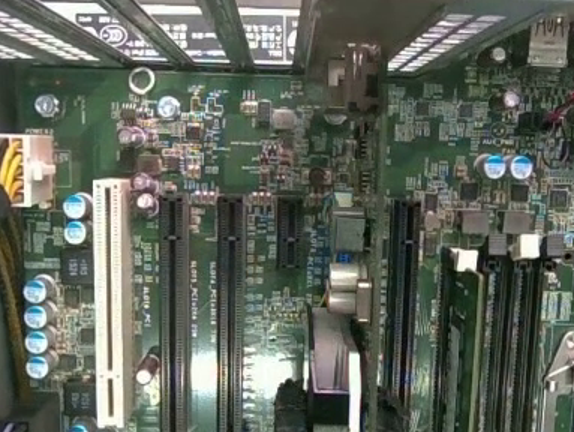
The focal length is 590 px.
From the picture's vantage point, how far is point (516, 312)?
0.213 m

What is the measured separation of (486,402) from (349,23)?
0.515 ft

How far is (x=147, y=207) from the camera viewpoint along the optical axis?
0.203 meters

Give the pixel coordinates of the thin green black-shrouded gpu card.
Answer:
(336,354)

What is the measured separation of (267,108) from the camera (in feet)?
0.680

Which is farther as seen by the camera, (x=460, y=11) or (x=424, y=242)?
(x=424, y=242)

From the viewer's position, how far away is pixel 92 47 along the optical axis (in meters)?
0.172

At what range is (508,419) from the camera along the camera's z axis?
218mm

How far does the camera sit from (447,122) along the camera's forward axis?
0.209 metres

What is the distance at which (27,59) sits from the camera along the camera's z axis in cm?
19.0

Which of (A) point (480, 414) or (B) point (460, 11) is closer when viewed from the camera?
(B) point (460, 11)

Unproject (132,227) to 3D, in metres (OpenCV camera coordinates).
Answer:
(-0.054, 0.004, 0.210)

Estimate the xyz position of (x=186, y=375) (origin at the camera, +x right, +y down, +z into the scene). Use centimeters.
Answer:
(-3.6, 5.8, 21.5)

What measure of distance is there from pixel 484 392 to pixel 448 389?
0.046 ft

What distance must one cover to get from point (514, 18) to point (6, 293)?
0.595ft

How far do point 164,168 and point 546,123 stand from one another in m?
0.131

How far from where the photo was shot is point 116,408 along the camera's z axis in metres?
0.204

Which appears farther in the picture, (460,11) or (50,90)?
(50,90)
